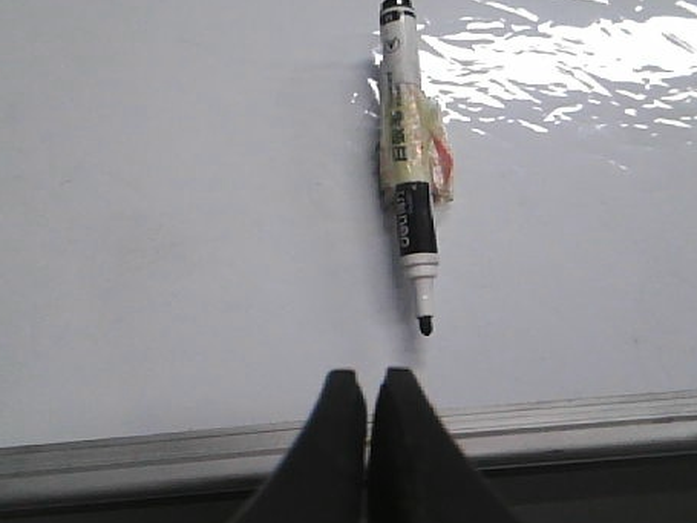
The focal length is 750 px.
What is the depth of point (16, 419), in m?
0.279
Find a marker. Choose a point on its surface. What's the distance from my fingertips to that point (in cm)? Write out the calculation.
Where the fingertips would meet: pixel (365, 423), depth ≈ 11.6 cm
Marker: pixel (406, 154), depth ≈ 28.6 cm
Forward = object depth − fingertip depth = 28.6 − 11.6 = 17.0 cm
Right of the fingertips ≈ 1.5 cm
Down from the fingertips ≈ -5.4 cm
Straight-line distance = √(forward² + right² + down²) = √(17.0² + 1.5² + (-5.4)²) = 17.9 cm
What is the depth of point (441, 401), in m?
0.286
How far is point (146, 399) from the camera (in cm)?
28.3
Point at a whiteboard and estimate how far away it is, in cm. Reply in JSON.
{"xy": [134, 238], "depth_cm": 30.1}
